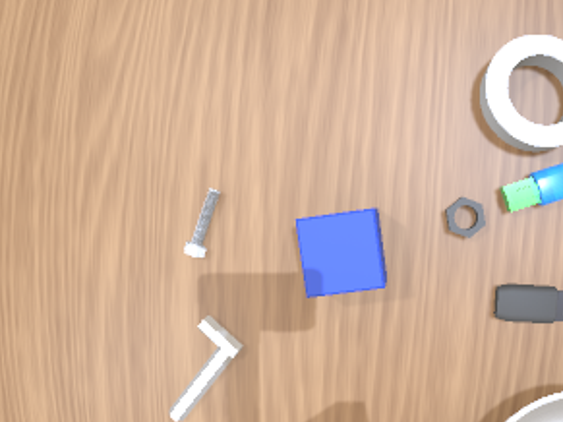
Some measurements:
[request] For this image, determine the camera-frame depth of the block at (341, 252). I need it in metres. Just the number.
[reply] 0.213
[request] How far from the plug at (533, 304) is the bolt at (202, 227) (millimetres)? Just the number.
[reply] 155
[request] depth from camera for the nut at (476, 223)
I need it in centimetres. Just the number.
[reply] 22.3
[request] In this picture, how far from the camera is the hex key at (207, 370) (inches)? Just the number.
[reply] 9.9
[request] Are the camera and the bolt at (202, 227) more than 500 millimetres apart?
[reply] No.
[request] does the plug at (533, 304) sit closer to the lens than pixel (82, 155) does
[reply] Yes.
